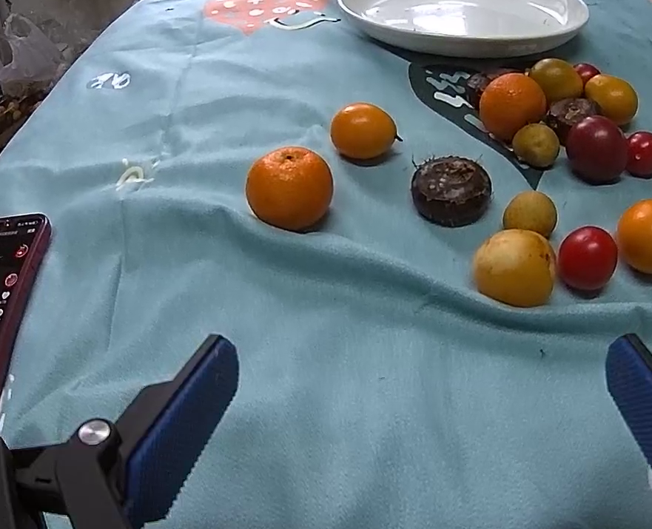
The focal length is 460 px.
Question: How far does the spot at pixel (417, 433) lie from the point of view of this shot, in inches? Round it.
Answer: About 6 in

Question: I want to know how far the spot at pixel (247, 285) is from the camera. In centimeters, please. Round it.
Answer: About 22 cm

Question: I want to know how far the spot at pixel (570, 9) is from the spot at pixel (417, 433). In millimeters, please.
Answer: About 444 mm

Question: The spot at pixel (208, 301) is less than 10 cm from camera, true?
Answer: No

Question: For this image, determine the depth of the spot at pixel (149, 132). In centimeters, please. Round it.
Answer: About 33 cm

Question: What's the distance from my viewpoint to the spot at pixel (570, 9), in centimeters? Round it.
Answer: About 37 cm

